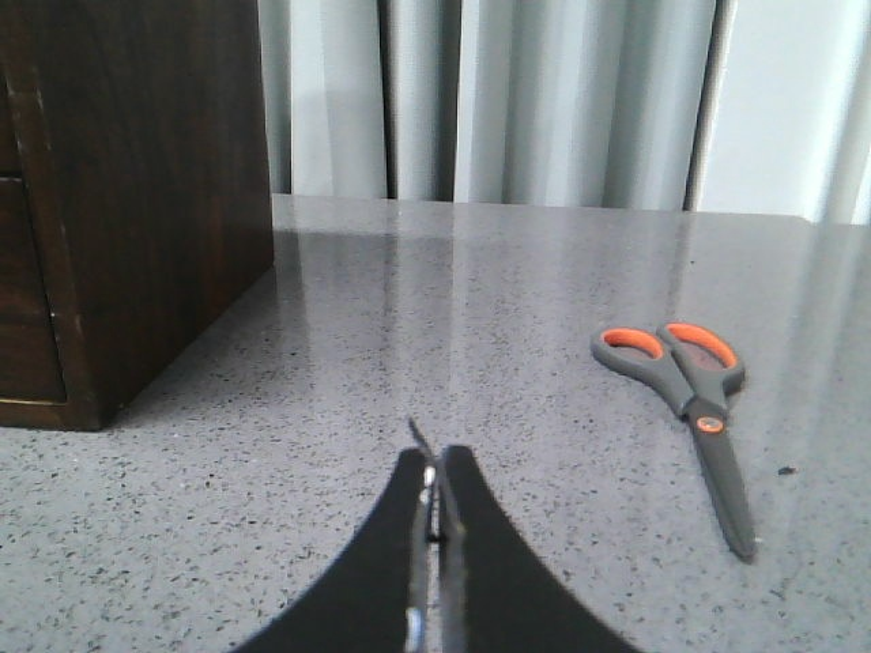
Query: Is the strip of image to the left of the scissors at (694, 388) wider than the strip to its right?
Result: yes
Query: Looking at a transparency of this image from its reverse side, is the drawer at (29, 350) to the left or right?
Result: right
